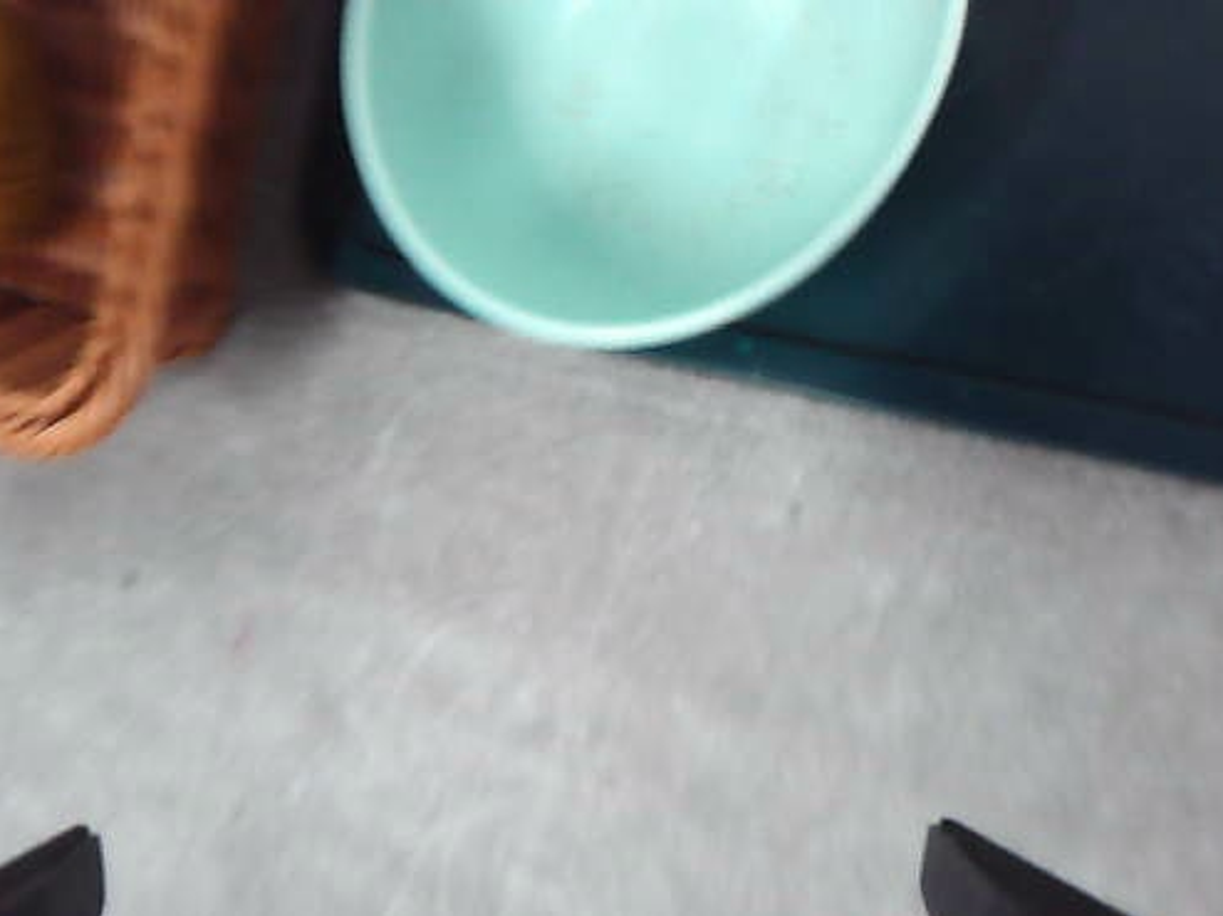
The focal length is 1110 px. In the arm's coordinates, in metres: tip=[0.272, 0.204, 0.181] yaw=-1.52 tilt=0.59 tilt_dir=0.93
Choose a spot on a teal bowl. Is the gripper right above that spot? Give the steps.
Teal bowl: pixel (605, 172)
Going straight down, the gripper lands at: (811, 718)
Offset right in the picture ≈ -0.045 m
Offset up in the picture ≈ 0.126 m
Picture right, in the arm's axes = (cos(yaw), sin(yaw)) = (cos(-1.52), sin(-1.52)) = (0.051, -0.999)
Picture up, in the arm's axes = (-sin(yaw), cos(yaw)) = (0.999, 0.051)
Move = offset right × picture right + offset up × picture up = -0.045 × (0.051, -0.999) + 0.126 × (0.999, 0.051) = (0.124, 0.051) m
Goal = tip + move = (0.272, 0.204) + (0.124, 0.051) = (0.396, 0.255) m
Distance to move = √(0.124² + 0.051²) = 0.134 m
Lined up (within 0.02 m)? 0.134 ≥ 0.02, so no
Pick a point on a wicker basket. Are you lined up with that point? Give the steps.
Wicker basket: pixel (23, 357)
Going straight down, the gripper lands at: (811, 718)
Offset right in the picture ≈ -0.191 m
Offset up in the picture ≈ 0.088 m
Picture right, in the arm's axes = (cos(yaw), sin(yaw)) = (cos(-1.52), sin(-1.52)) = (0.051, -0.999)
Picture up, in the arm's axes = (-sin(yaw), cos(yaw)) = (0.999, 0.051)
Move = offset right × picture right + offset up × picture up = -0.191 × (0.051, -0.999) + 0.088 × (0.999, 0.051) = (0.078, 0.195) m
Goal = tip + move = (0.272, 0.204) + (0.078, 0.195) = (0.350, 0.399) m
Distance to move = √(0.078² + 0.195²) = 0.210 m
Lined up (within 0.02 m)? 0.210 ≥ 0.02, so no
